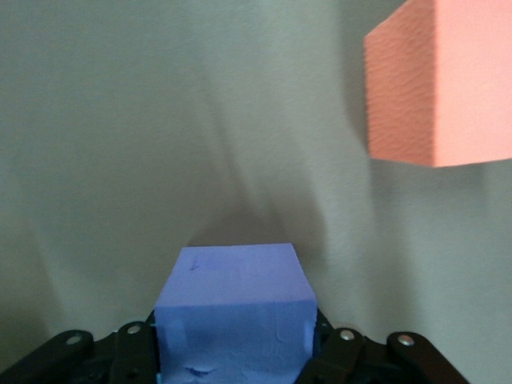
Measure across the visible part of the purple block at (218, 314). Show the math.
Actual span ≈ 5.9 cm
Opposite edges: (154, 314), (315, 314)
Span in pixels = 315 - 154 = 161 px
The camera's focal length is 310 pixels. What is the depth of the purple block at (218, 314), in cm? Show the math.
Distance from the camera = focal length · actual span / span in pixels = 310 · 5.9 / 161 = 11.4 cm
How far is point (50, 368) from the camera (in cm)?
9.3
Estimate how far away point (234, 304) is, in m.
0.112
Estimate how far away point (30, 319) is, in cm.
17.3
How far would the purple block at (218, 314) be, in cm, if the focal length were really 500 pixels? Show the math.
Distance from the camera = focal length · actual span / span in pixels = 500 · 5.9 / 161 = 18.3 cm
